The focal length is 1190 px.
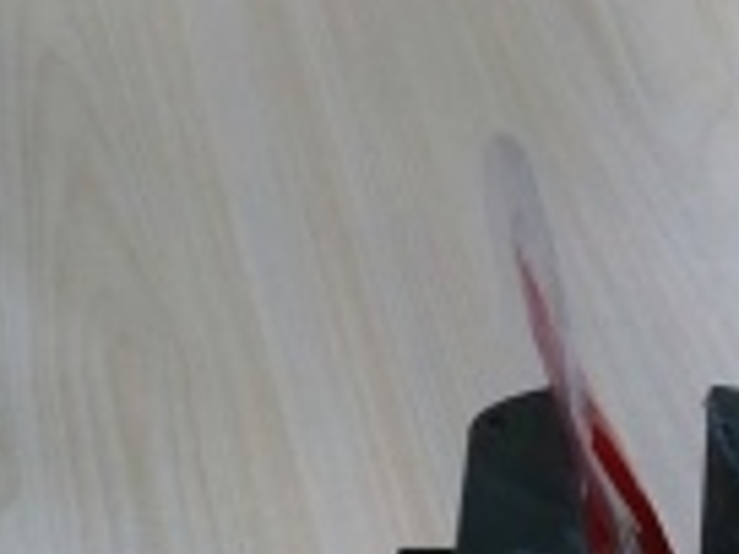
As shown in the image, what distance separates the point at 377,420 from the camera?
0.298 meters

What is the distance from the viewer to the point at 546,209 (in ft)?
1.067

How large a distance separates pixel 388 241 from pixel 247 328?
0.044 m

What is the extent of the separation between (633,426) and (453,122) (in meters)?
0.103

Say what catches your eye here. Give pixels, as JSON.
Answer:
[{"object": "bag", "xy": [551, 317]}]

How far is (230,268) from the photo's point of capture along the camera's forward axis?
0.322 metres

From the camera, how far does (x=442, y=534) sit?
0.928ft

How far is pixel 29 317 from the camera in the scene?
319 millimetres

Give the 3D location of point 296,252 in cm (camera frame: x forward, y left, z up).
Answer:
(32.3, 1.8, 0.6)

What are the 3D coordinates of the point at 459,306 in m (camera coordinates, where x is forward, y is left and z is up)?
(0.313, -0.024, -0.008)

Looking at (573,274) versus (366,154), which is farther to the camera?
(366,154)

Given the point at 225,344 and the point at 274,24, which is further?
the point at 274,24

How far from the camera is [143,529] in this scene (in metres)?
0.289

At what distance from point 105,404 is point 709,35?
0.202 metres

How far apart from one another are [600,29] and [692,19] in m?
0.028

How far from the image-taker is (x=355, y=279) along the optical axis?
0.318 m

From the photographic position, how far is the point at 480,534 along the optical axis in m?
0.078

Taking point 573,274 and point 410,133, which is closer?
point 573,274
